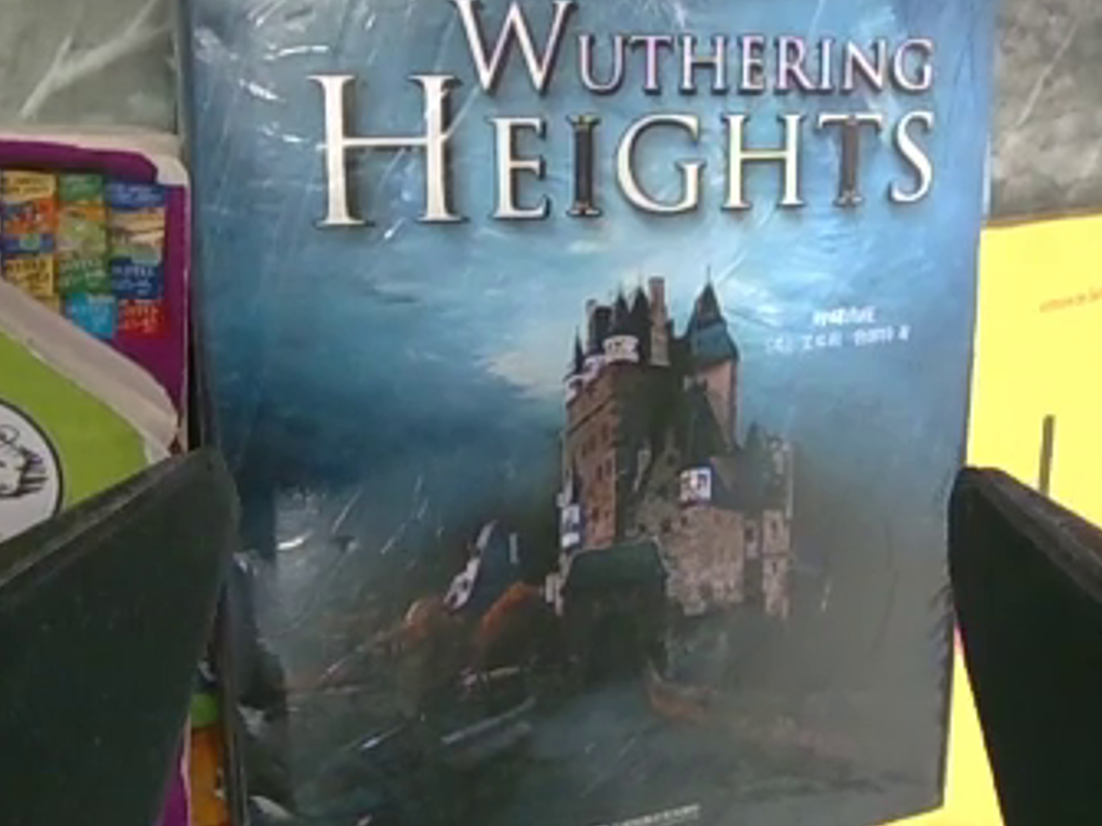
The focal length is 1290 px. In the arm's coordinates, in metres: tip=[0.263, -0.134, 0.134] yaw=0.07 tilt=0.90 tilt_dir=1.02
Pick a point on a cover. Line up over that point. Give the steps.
Cover: at (590, 14)
Going straight down, the gripper lands at: (331, 370)
Gap right in the image ≈ 0.043 m
Gap up in the image ≈ 0.057 m
Image right, in the arm's axes = (cos(yaw), sin(yaw)) = (cos(0.07), sin(0.07)) = (0.998, 0.070)
Image up, in the arm's axes = (-sin(yaw), cos(yaw)) = (-0.070, 0.998)
Move = gap right × image right + gap up × image up = 0.043 × (0.998, 0.070) + 0.057 × (-0.070, 0.998) = (0.039, 0.060) m
Target = tip + move = (0.263, -0.134) + (0.039, 0.060) = (0.302, -0.074) m
Distance to move = √(0.039² + 0.060²) = 0.072 m
Lined up before the move (within 0.02 m)? 0.072 ≥ 0.02, so no
